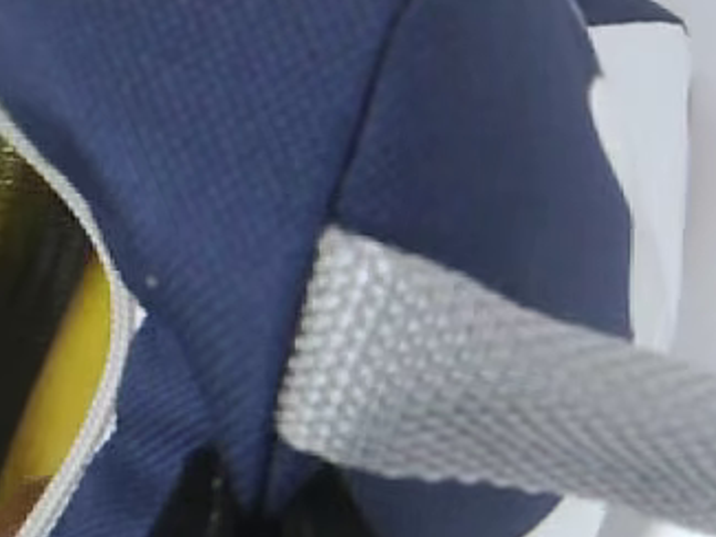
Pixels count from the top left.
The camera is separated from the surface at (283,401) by 10.2 centimetres.
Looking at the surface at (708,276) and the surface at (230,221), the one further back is the surface at (708,276).
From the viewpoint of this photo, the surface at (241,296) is 10.2 centimetres away.
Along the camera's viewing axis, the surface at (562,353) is 10.7 centimetres out.
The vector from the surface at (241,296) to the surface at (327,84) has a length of 2.1 centimetres.
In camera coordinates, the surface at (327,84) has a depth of 10.1 centimetres.
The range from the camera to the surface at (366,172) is 10.3 centimetres.
